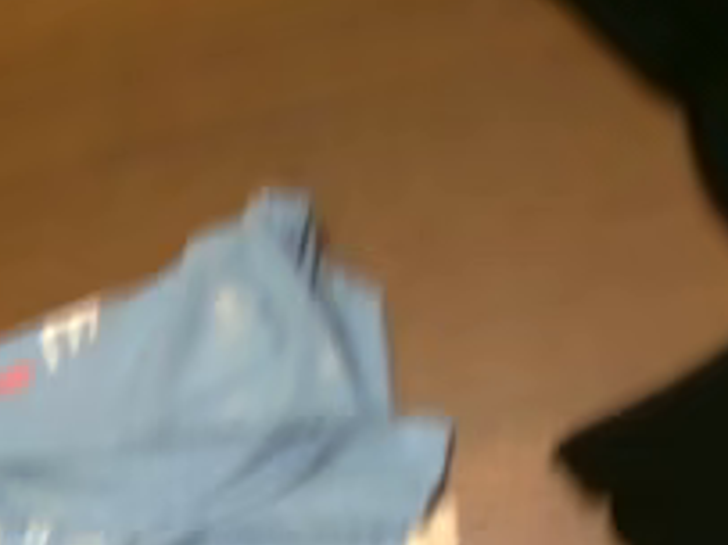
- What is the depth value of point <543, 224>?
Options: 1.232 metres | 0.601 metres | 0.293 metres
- 0.601 metres
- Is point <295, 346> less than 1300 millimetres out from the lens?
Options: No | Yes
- Yes
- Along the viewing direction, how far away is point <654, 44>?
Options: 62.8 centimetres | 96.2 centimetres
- 62.8 centimetres
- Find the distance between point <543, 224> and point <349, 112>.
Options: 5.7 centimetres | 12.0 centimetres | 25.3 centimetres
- 12.0 centimetres
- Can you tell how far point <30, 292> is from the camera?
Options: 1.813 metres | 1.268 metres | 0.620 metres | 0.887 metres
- 0.620 metres
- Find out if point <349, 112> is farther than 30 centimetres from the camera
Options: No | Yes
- Yes
